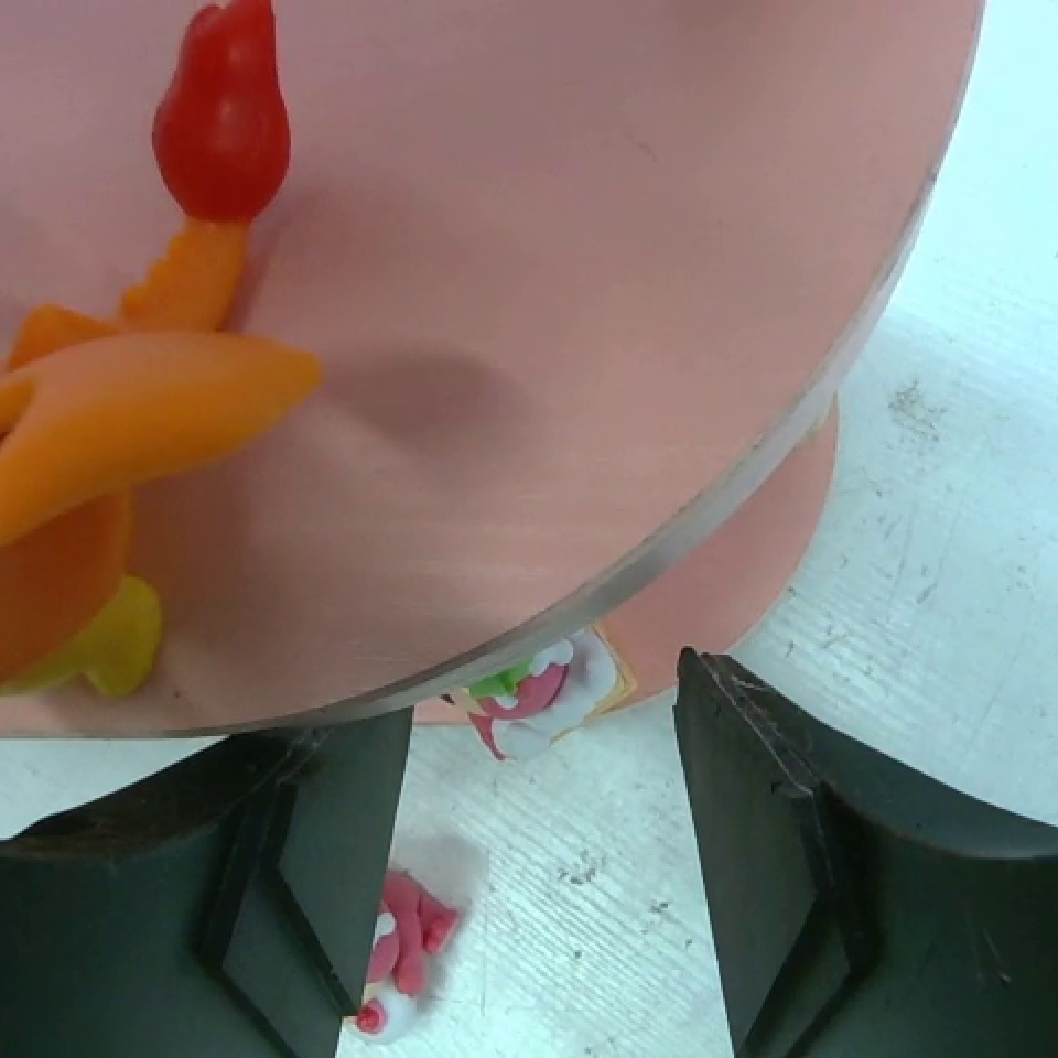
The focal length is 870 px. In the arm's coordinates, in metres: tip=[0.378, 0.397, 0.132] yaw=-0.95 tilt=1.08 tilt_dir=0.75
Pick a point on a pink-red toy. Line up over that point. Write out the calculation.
Pink-red toy: at (415, 924)
Spot straight below the gripper: (529, 635)
Offset right in the picture: about -0.061 m
Offset up in the picture: about -0.075 m
Picture right, in the arm's axes = (cos(yaw), sin(yaw)) = (cos(-0.95), sin(-0.95)) = (0.582, -0.813)
Picture up, in the arm's axes = (-sin(yaw), cos(yaw)) = (0.813, 0.582)
Move = offset right * picture right + offset up * picture up = -0.061 * (0.582, -0.813) + (-0.075) * (0.813, 0.582) = (-0.096, 0.006) m
Goal = tip + move = (0.378, 0.397) + (-0.096, 0.006) = (0.282, 0.403) m
Distance to move = sqrt((-0.096)^2 + 0.006^2) = 0.096 m
Already lined up (within 0.02 m)? 0.096 >= 0.02, so no
